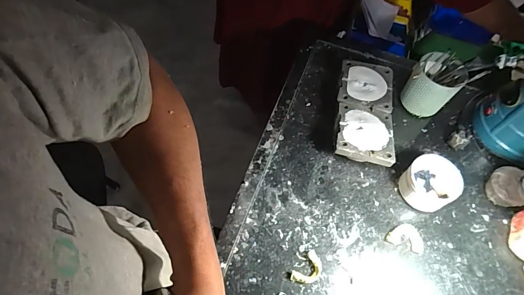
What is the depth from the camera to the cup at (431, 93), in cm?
72.0
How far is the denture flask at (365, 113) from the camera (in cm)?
71.1
